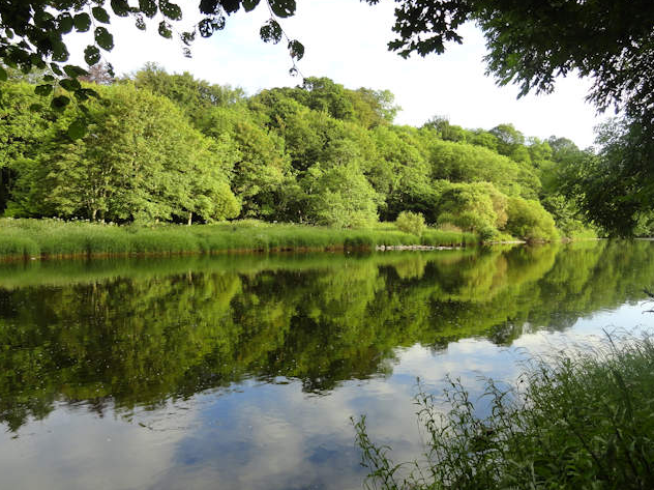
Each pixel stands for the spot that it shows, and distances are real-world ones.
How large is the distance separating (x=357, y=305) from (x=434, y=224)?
3965 centimetres

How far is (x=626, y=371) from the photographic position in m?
5.05

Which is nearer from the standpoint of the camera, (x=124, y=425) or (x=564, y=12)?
(x=564, y=12)

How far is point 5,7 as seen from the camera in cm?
255

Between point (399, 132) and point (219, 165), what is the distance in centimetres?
3686

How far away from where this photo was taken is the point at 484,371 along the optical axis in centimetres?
720

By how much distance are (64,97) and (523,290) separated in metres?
15.8

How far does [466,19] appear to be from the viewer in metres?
3.95

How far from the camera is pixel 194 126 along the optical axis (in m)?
46.0

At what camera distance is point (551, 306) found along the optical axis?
12.6 metres

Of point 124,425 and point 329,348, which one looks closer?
point 124,425

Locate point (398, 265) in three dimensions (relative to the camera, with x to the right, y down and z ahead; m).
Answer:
(3.97, 1.12, 24.12)

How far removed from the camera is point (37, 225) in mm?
25020

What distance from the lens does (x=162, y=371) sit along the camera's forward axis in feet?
23.7

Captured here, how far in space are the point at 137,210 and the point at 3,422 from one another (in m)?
28.8

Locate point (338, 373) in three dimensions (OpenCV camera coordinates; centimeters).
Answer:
(20, 210, 725)

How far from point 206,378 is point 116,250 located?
68.8ft

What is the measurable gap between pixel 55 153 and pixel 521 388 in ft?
115

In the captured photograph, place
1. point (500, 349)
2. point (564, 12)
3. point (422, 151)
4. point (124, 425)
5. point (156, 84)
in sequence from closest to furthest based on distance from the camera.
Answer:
point (564, 12)
point (124, 425)
point (500, 349)
point (156, 84)
point (422, 151)

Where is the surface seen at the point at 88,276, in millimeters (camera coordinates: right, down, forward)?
(-9402, 1208, 17416)

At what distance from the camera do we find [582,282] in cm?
1750

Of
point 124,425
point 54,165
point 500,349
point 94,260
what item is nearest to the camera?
point 124,425

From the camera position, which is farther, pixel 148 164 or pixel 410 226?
pixel 410 226
